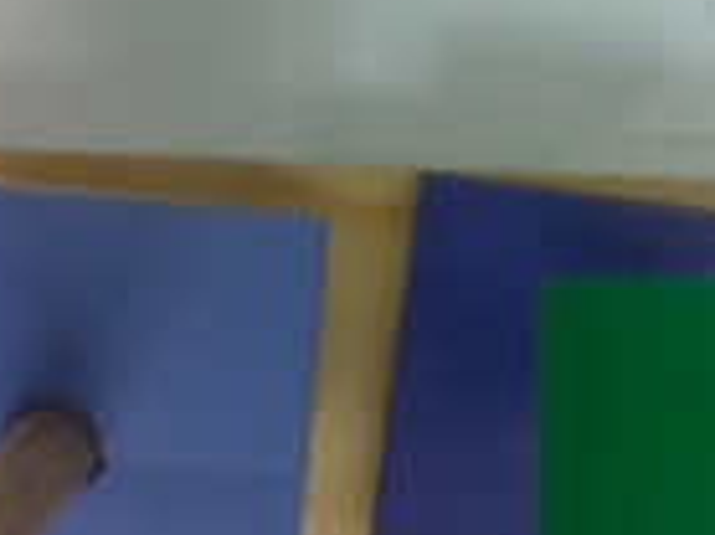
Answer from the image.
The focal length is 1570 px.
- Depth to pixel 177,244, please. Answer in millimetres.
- About 241 mm.
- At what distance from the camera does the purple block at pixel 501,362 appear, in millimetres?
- It's roughly 292 mm from the lens.
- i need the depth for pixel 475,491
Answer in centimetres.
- Depth: 29.5 cm.
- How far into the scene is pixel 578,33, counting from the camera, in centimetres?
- Its depth is about 32.5 cm.
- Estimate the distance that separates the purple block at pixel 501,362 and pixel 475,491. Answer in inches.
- Approximately 1.0 in.
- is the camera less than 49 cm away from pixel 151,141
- Yes.
